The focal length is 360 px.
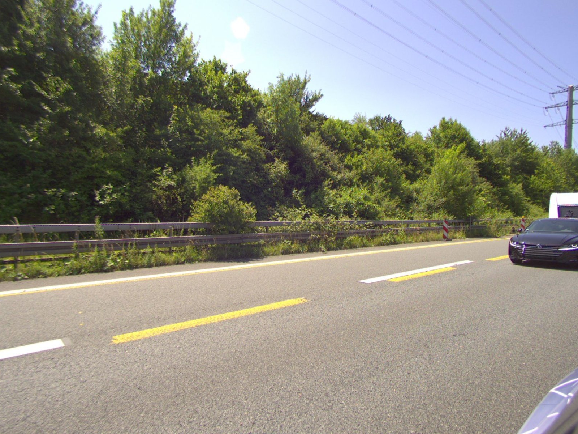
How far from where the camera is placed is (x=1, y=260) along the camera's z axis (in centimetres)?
882

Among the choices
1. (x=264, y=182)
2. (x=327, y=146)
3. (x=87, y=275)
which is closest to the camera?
(x=87, y=275)

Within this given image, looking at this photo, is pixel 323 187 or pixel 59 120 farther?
pixel 323 187

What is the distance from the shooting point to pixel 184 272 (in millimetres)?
8852

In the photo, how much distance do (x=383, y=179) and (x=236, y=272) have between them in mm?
17161

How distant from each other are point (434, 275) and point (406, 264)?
6.50ft

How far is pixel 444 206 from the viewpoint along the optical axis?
90.9 feet

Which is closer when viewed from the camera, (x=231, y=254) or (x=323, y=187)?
(x=231, y=254)

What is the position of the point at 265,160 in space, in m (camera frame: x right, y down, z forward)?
(-1.29, -2.98, 19.70)

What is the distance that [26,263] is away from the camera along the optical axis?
27.9ft

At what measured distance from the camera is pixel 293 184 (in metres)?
19.5

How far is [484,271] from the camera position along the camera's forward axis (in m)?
9.72

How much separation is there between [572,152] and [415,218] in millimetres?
75993

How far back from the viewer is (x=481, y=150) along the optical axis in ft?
142

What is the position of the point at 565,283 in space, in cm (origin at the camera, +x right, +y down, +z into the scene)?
(602, 138, 809)

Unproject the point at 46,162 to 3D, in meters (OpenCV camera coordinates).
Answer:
(-9.32, -1.99, 13.37)

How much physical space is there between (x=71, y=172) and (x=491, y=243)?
19.6 metres

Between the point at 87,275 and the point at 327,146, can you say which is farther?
the point at 327,146

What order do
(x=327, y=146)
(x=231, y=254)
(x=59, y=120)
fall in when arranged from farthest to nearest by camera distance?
(x=327, y=146) > (x=59, y=120) > (x=231, y=254)

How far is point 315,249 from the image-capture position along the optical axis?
14.6 metres

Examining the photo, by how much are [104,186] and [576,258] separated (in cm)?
1572

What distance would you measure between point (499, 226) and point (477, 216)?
3.00 meters

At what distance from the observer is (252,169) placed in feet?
58.2
